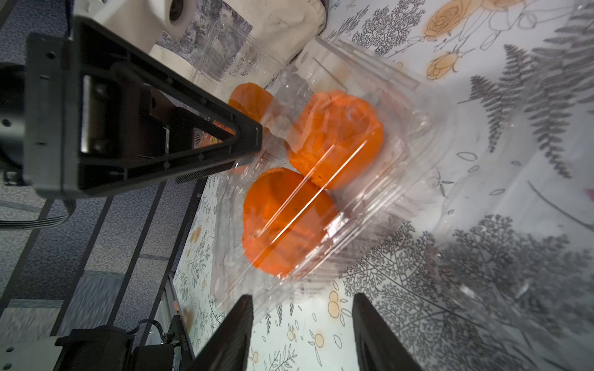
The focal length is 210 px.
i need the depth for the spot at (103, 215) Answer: The distance from the camera to the spot at (103, 215) comes out to 49.9 cm.
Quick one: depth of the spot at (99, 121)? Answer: The depth of the spot at (99, 121) is 8.4 cm.
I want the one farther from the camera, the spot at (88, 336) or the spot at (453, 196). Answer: Looking at the spot at (88, 336) and the spot at (453, 196), the one further back is the spot at (88, 336).
